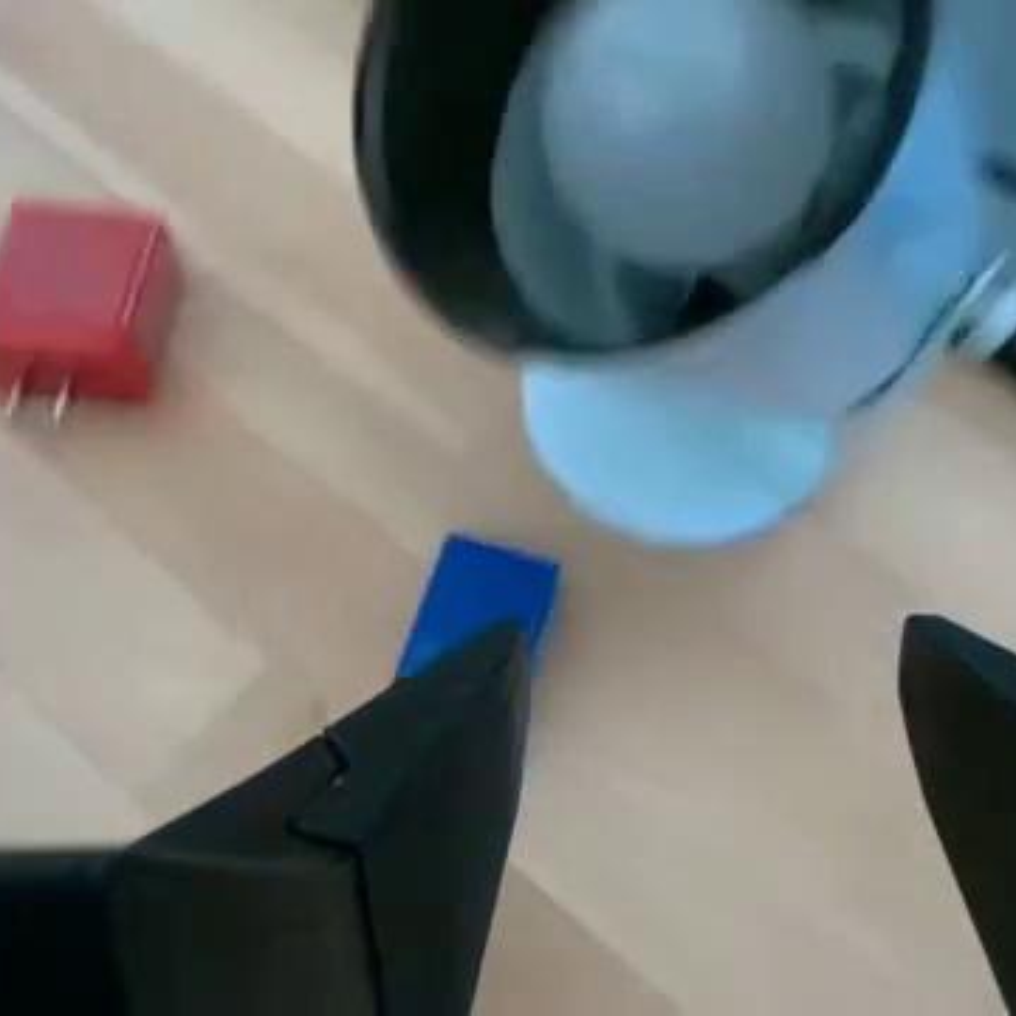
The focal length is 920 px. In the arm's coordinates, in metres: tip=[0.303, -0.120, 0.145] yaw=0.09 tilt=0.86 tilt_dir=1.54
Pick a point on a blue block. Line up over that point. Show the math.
Blue block: at (489, 579)
Going straight down, the gripper lands at: (601, 845)
Offset right in the image ≈ -0.035 m
Offset up in the image ≈ 0.068 m
Image right, in the arm's axes = (cos(yaw), sin(yaw)) = (cos(0.09), sin(0.09)) = (0.996, 0.090)
Image up, in the arm's axes = (-sin(yaw), cos(yaw)) = (-0.090, 0.996)
Move = offset right × image right + offset up × image up = -0.035 × (0.996, 0.090) + 0.068 × (-0.090, 0.996) = (-0.041, 0.065) m
Goal = tip + move = (0.303, -0.120) + (-0.041, 0.065) = (0.262, -0.055) m
Length of the move = √((-0.041)² + 0.065²) = 0.077 m
Lined up to begin with (within 0.02 m)? 0.077 ≥ 0.02, so no
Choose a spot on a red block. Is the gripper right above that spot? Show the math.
Red block: at (69, 320)
Going straight down, the gripper lands at: (601, 845)
Offset right in the image ≈ -0.161 m
Offset up in the image ≈ 0.136 m
Image right, in the arm's axes = (cos(yaw), sin(yaw)) = (cos(0.09), sin(0.09)) = (0.996, 0.090)
Image up, in the arm's axes = (-sin(yaw), cos(yaw)) = (-0.090, 0.996)
Move = offset right × image right + offset up × image up = -0.161 × (0.996, 0.090) + 0.136 × (-0.090, 0.996) = (-0.173, 0.121) m
Goal = tip + move = (0.303, -0.120) + (-0.173, 0.121) = (0.130, 0.001) m
Length of the move = √((-0.173)² + 0.121²) = 0.211 m
Lined up (within 0.02 m)? 0.211 ≥ 0.02, so no
